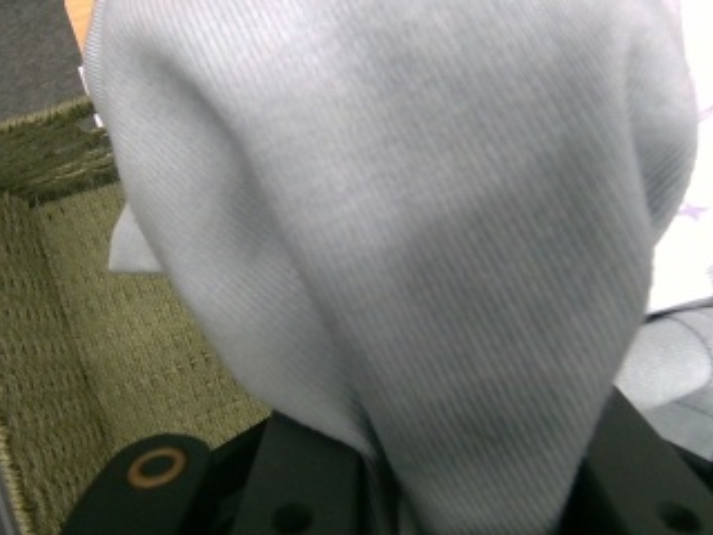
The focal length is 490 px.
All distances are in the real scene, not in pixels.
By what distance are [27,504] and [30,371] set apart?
90 millimetres

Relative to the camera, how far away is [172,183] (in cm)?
6.9

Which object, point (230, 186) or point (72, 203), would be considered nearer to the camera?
point (230, 186)

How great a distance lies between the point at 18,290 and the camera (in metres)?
0.368

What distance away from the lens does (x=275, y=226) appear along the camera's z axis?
6.4 cm

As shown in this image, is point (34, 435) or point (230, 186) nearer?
point (230, 186)

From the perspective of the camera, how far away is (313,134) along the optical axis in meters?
0.058

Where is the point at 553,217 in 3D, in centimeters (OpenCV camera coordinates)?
(2.2, -0.6, 5.4)

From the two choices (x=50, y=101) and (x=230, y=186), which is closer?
(x=230, y=186)

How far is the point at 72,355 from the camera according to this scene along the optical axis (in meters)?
0.404

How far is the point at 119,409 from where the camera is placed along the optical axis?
41.4 centimetres

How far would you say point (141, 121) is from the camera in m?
0.069

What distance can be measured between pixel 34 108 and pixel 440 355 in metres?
1.310

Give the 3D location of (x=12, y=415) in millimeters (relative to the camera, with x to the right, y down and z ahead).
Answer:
(-222, 96, 315)

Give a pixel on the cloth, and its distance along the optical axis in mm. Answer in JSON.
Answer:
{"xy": [397, 224], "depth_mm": 56}

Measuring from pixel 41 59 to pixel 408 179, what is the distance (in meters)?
1.343

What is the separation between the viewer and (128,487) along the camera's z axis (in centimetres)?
6.3

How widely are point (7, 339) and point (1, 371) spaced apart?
2.6 centimetres
